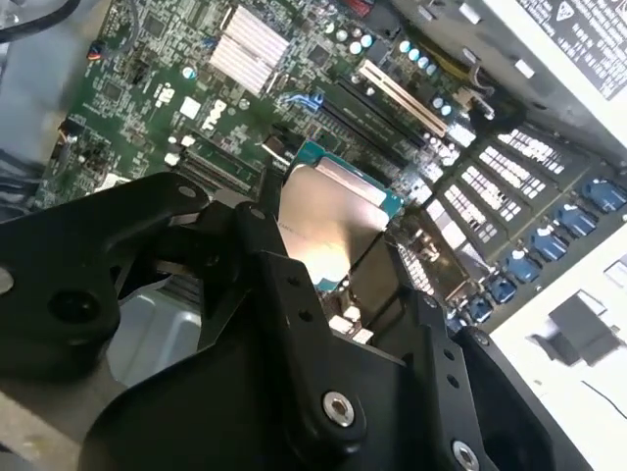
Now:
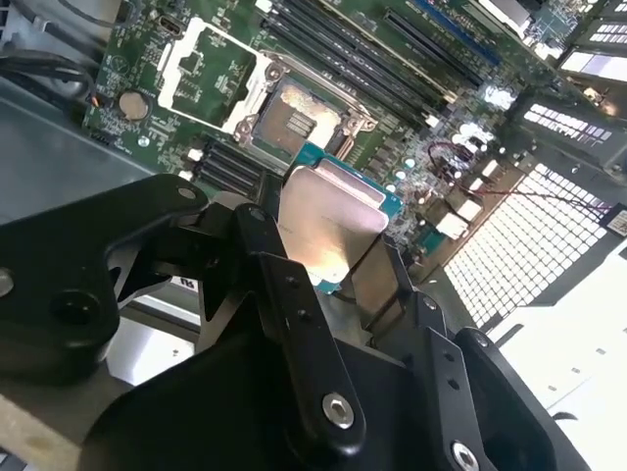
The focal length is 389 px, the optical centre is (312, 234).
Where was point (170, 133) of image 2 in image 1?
hidden
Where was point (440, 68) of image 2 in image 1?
hidden
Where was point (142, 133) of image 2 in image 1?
hidden
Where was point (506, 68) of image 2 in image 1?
hidden
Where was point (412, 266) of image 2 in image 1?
hidden
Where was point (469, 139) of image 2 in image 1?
hidden
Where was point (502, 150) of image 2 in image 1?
hidden
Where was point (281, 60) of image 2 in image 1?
hidden
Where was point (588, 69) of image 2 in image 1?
[438, 221]
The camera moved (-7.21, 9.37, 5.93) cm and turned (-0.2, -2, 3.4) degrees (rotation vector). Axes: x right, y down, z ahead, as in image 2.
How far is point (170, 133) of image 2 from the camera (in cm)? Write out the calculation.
Match in image 1: hidden, so can't triangulate
Estimated depth ≈ 30.2 cm
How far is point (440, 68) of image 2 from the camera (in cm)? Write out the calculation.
Match in image 1: hidden, so can't triangulate
Estimated depth ≈ 28.5 cm
